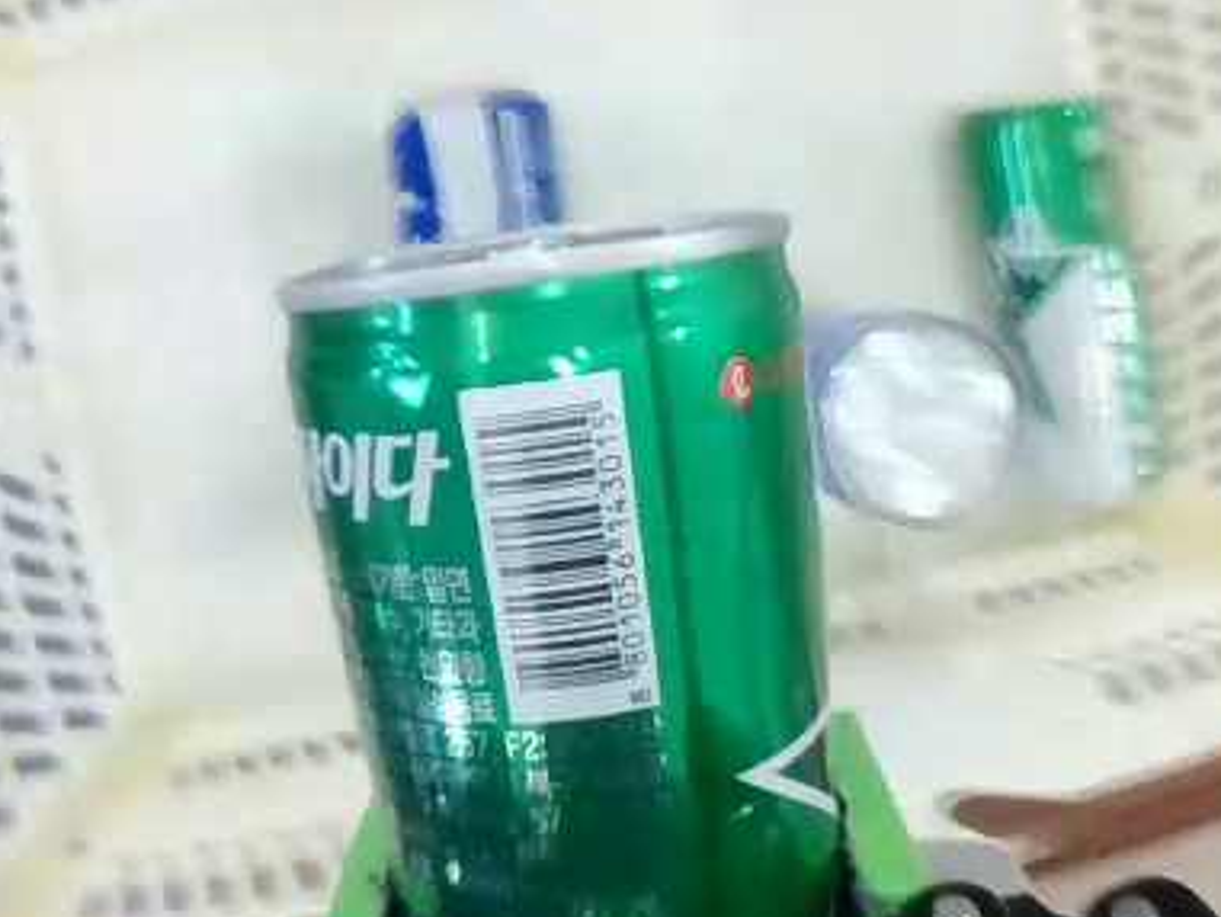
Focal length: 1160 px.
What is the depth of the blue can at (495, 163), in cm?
34.1
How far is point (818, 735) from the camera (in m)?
0.12
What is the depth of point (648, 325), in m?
0.10
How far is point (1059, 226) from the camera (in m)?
0.33
